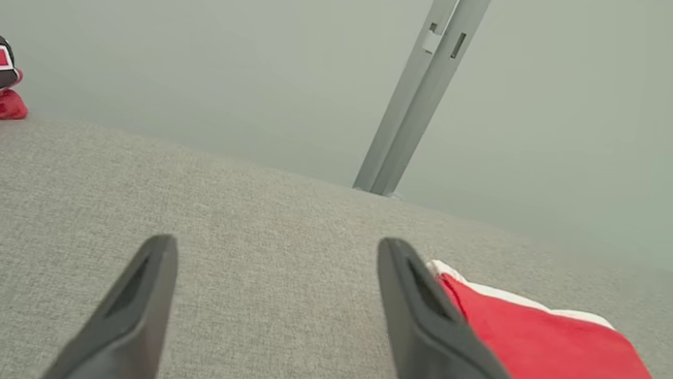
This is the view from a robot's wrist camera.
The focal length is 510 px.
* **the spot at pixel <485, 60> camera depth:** 0.767 m.
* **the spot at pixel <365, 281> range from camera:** 0.335 m.
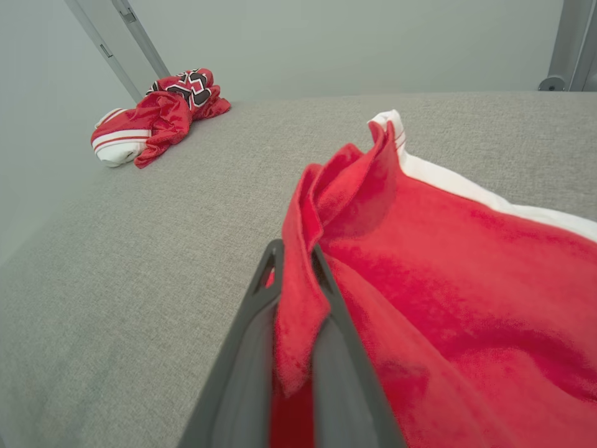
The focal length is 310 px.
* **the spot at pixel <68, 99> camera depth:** 0.750 m.
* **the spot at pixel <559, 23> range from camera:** 0.445 m.
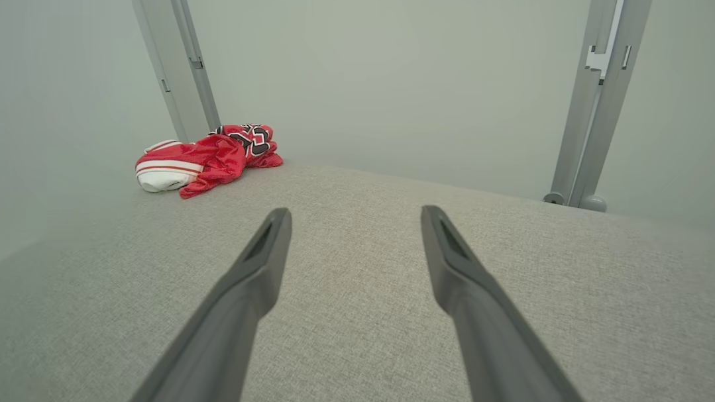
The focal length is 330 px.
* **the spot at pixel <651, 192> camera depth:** 0.567 m.
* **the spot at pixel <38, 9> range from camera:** 0.625 m.
